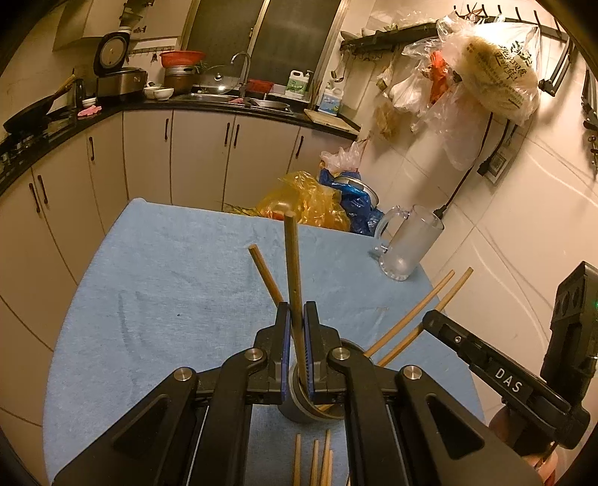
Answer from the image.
[request] Who's closer to the camera, the metal holder cup located at (305, 408) or the blue cloth located at (168, 292)?
[1] the blue cloth [2] the metal holder cup
[reply] 2
[request] What is the true 3D distance from the blue cloth located at (168, 292) to the metal holder cup located at (305, 408)?
[1] 6 cm [2] 24 cm [3] 12 cm [4] 3 cm
[reply] 2
[request] The spot at (183, 313) vs the spot at (401, 402), which is nearer the lens?
[1] the spot at (401, 402) [2] the spot at (183, 313)
[reply] 1
[request] Compute the depth of the spot at (182, 116) in camera coordinates.
[1] 39 cm [2] 101 cm [3] 24 cm [4] 62 cm
[reply] 2
[request] Tell me if the spot at (318, 68) is nearer to the camera than 59 cm.
[1] No [2] Yes
[reply] 1
[request] Give the depth of the spot at (174, 292) relative to the camera.
[1] 30 cm [2] 58 cm [3] 112 cm [4] 15 cm
[reply] 1
[request] Compared with the spot at (242, 256), is the spot at (310, 112) closer to the camera?
[1] Yes [2] No
[reply] 2
